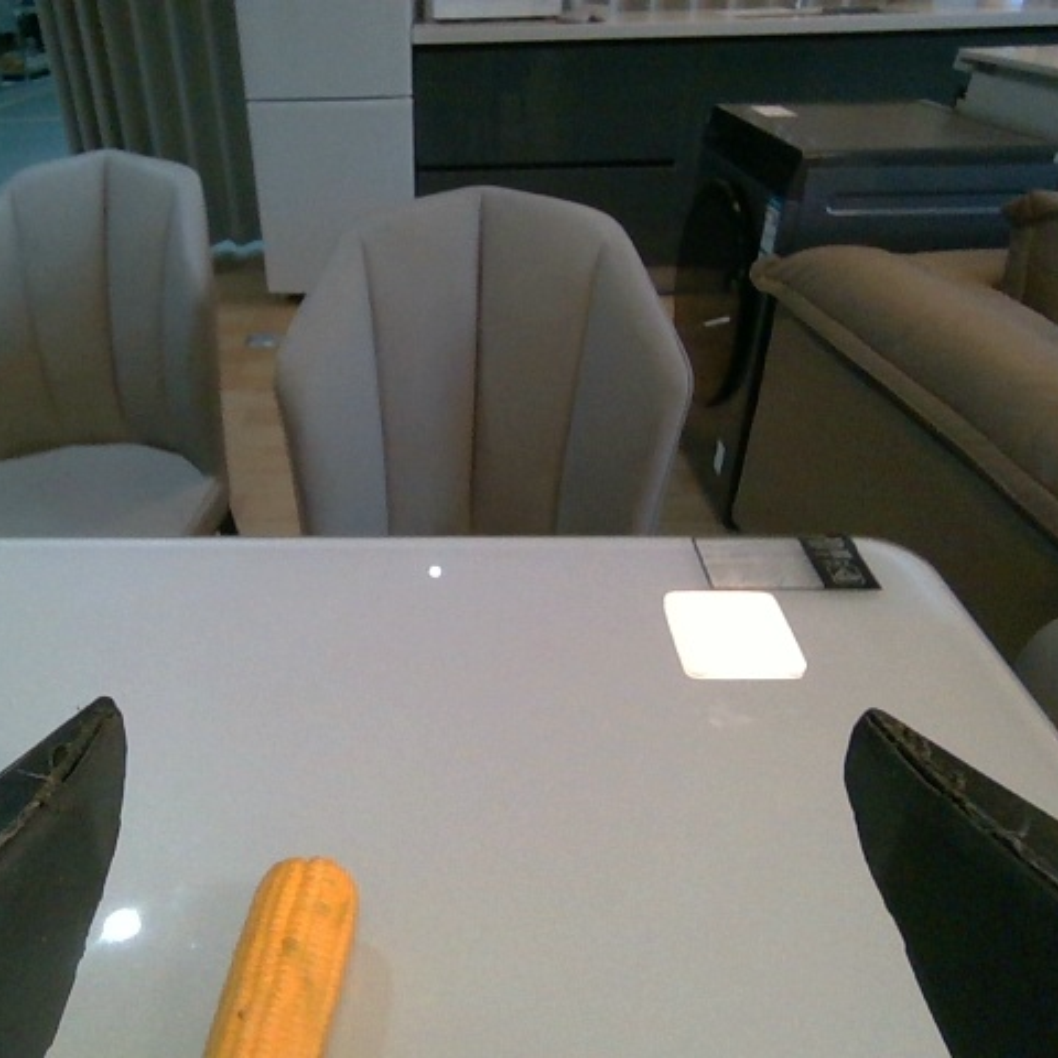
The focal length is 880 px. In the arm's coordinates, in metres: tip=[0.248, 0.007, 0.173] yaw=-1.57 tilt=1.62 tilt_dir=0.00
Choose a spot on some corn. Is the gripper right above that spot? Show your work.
Corn: at (285, 955)
Going straight down, the gripper lands: below the image
Gap right in the image ≈ -0.072 m
Gap up in the image ≈ 0.176 m
Image right, in the arm's axes = (cos(yaw), sin(yaw)) = (cos(-1.57), sin(-1.57)) = (0.001, -1.000)
Image up, in the arm's axes = (-sin(yaw), cos(yaw)) = (1.000, 0.001)
Move = gap right × image right + gap up × image up = -0.072 × (0.001, -1.000) + 0.176 × (1.000, 0.001) = (0.176, 0.072) m
Goal = tip + move = (0.248, 0.007) + (0.176, 0.072) = (0.424, 0.079) m
Length of the move = √(0.176² + 0.072²) = 0.190 m
Lined up (within 0.02 m)? 0.190 ≥ 0.02, so no
